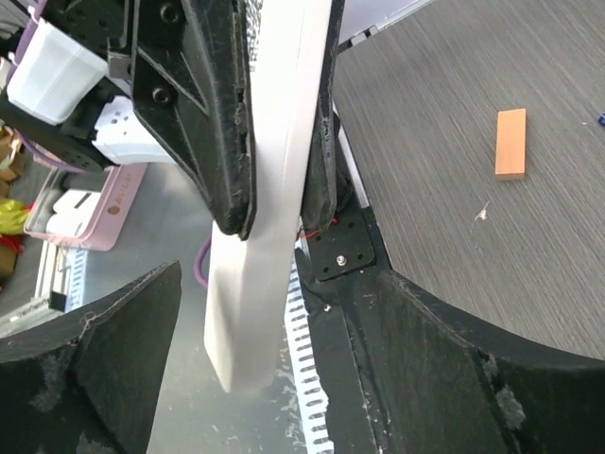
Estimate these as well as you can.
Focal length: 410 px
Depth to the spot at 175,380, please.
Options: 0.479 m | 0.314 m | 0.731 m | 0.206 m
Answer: 0.479 m
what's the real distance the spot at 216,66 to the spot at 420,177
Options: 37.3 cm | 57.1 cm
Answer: 37.3 cm
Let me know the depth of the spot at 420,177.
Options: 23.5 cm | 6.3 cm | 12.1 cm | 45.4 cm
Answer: 45.4 cm
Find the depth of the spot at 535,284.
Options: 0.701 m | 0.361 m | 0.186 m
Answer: 0.361 m
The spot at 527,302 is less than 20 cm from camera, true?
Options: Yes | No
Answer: No
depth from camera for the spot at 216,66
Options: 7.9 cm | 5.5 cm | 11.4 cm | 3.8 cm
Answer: 11.4 cm
